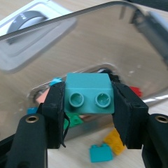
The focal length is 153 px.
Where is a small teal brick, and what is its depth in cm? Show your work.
Position in the image: (100, 153)
Edges: (90, 154), (112, 151)
Apparent size = √((112 − 90)² + (154 − 151)²) = 22 px
True size ≈ 3.3 cm
Distance from the camera = focal length × true size ÷ apparent size = 153 × 3.3 ÷ 22 = 22.9 cm
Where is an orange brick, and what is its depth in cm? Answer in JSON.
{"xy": [115, 140], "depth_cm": 23.7}
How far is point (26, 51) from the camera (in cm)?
24.4
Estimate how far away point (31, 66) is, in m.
0.275
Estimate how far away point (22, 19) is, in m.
0.361
